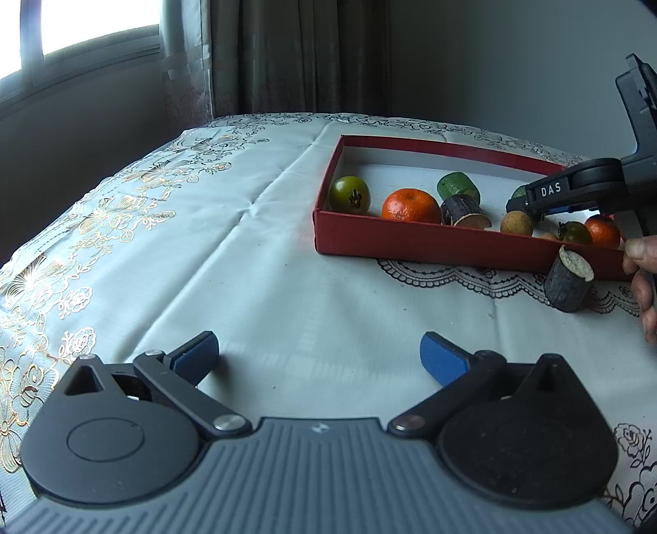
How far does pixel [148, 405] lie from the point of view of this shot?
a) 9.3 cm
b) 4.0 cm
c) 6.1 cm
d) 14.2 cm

c

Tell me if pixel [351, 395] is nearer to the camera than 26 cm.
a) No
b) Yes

b

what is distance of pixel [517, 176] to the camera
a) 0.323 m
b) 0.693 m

a

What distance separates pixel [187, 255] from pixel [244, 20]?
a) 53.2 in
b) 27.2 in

b

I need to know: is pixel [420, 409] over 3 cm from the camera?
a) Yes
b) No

a

